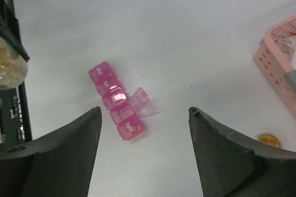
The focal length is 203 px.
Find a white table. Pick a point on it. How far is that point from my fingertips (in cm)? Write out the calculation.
Where the fingertips would meet: at (144, 111), depth ≈ 14.9 cm
White table: at (137, 15), depth ≈ 40.5 cm
Forward = object depth − fingertip depth = 40.5 − 14.9 = 25.6 cm
Right of the fingertips ≈ -1.8 cm
Down from the fingertips ≈ -16.4 cm
Total distance = √(forward² + right² + down²) = √(25.6² + (-1.8)² + (-16.4)²) = 30.5 cm
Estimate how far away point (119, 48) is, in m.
0.391
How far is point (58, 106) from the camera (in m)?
0.378
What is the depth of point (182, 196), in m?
0.309
